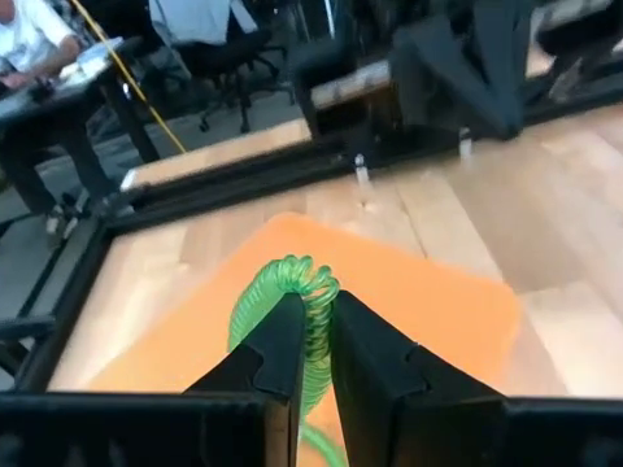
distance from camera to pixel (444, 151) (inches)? Close to 17.6in.
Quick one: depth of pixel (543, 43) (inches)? Somewhere near 10.4in.
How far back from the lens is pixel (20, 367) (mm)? Its depth is about 364mm.
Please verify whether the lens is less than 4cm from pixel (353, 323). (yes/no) no
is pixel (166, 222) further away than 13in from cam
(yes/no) yes
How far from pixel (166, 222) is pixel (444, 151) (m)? Estimated: 0.320m.
